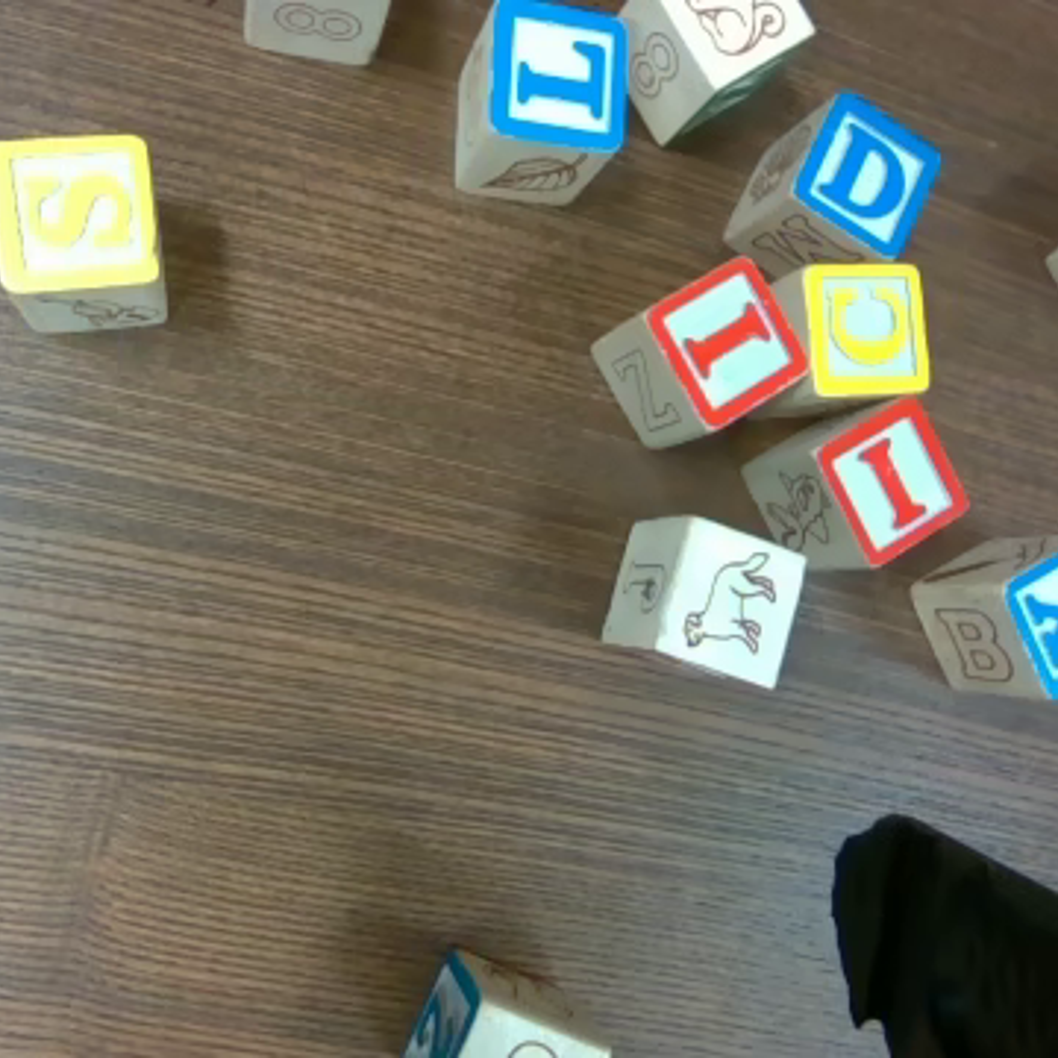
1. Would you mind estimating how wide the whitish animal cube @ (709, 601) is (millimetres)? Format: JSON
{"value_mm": 40}
